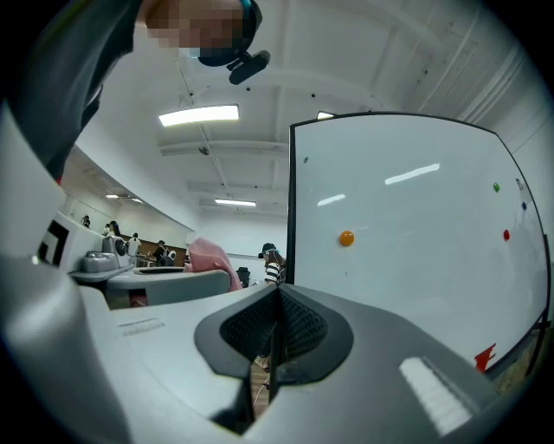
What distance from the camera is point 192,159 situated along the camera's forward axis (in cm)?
296.6

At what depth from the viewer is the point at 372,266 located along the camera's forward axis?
0.717ft

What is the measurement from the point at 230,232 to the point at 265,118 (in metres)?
3.914

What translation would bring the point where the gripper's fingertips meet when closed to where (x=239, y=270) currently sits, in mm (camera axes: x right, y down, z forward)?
(-1313, 1692, 4213)

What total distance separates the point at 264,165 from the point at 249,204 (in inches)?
48.88

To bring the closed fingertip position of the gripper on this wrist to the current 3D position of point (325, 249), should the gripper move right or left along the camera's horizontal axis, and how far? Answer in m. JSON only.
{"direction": "right", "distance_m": 0.112}

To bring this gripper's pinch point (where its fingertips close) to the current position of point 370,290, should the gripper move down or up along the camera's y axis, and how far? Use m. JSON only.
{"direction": "down", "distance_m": 0.085}

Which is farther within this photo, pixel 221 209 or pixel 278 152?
pixel 221 209

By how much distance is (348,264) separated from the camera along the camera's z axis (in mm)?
239

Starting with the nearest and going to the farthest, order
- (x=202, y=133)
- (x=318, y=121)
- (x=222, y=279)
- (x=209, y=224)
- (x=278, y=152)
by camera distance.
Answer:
(x=222, y=279) → (x=318, y=121) → (x=202, y=133) → (x=278, y=152) → (x=209, y=224)

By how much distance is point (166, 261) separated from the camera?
4.183 ft

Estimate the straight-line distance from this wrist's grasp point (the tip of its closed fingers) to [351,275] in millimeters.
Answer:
206

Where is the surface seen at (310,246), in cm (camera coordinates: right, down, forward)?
(7.4, 5.9, 28.4)

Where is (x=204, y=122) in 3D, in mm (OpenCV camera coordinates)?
(-1500, -2023, 2134)

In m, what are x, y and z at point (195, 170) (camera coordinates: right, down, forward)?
(-2.405, -1.465, 3.342)

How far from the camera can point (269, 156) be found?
9.057 ft

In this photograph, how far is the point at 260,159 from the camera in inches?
121.30

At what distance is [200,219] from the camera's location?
4.849 metres

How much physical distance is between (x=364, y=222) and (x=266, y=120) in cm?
280.3

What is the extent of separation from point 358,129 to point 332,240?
384mm

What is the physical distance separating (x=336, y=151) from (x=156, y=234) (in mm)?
6150

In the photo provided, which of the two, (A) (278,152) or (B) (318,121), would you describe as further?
(A) (278,152)

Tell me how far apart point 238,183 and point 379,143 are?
4016 millimetres

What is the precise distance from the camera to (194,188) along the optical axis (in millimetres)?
3993

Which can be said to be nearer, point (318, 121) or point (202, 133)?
point (318, 121)

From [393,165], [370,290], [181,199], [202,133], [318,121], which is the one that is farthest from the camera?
[181,199]

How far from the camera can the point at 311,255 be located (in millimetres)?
276
